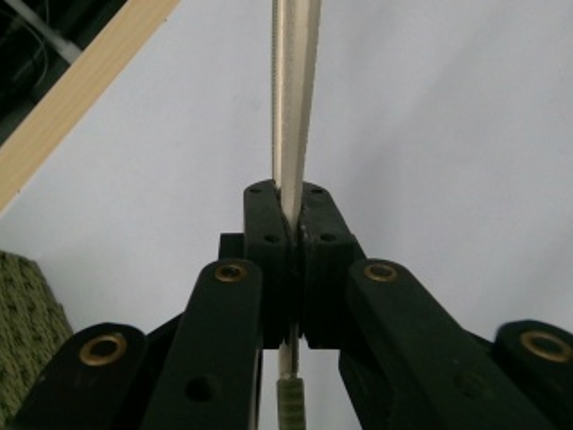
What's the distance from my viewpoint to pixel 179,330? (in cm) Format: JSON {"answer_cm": 6.0}
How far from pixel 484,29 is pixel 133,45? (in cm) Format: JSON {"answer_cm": 30.1}
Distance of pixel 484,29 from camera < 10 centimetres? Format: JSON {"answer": false}
